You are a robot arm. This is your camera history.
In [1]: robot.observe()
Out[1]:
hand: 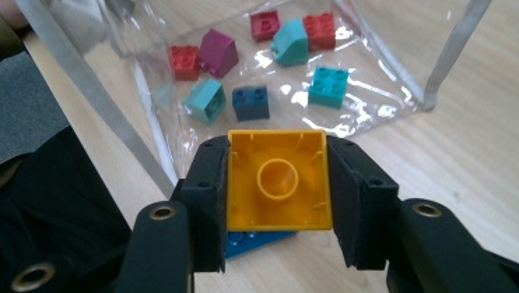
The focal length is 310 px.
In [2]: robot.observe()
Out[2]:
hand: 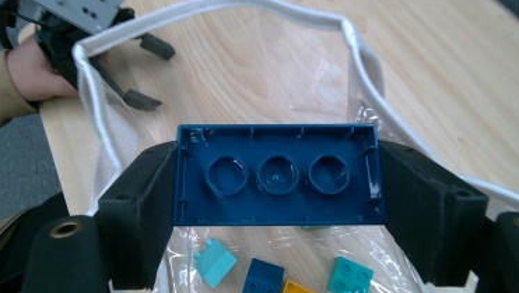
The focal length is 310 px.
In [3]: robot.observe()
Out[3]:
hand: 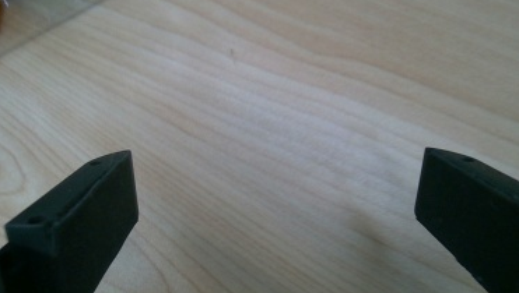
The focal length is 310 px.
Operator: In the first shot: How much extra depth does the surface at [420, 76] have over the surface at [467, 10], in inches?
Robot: 4.1 inches
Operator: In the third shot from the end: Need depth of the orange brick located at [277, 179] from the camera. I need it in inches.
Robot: 3.8 inches
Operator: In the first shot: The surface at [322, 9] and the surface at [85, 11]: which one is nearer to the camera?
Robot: the surface at [85, 11]
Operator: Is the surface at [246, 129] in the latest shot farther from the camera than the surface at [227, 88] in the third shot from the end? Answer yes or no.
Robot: no
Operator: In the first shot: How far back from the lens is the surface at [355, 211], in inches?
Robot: 3.0 inches
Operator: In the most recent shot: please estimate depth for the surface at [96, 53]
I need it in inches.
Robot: 5.9 inches
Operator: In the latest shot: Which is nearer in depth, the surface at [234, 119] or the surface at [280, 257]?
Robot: the surface at [280, 257]
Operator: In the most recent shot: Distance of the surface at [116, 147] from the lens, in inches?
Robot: 5.1 inches
